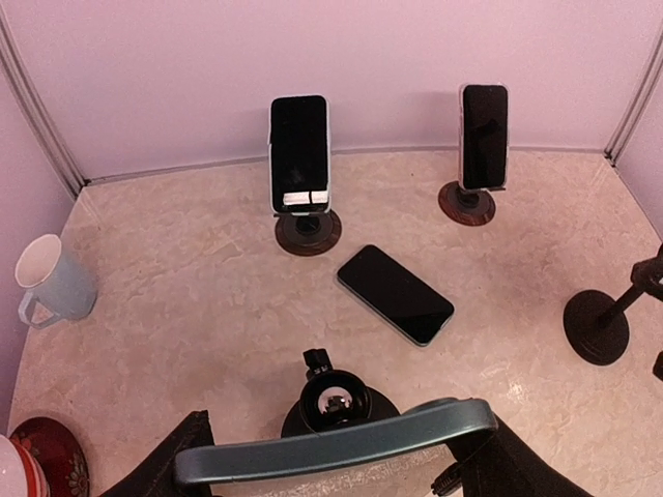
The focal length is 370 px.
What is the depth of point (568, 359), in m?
0.388
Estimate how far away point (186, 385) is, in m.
0.384
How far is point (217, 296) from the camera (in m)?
0.457
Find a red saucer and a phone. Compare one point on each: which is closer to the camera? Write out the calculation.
Red saucer: pixel (52, 444), depth ≈ 31.3 cm
Phone: pixel (371, 274), depth ≈ 46.3 cm
Comparison: 31.3 < 46.3
Closer: red saucer
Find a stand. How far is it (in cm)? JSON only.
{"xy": [470, 209], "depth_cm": 52.9}
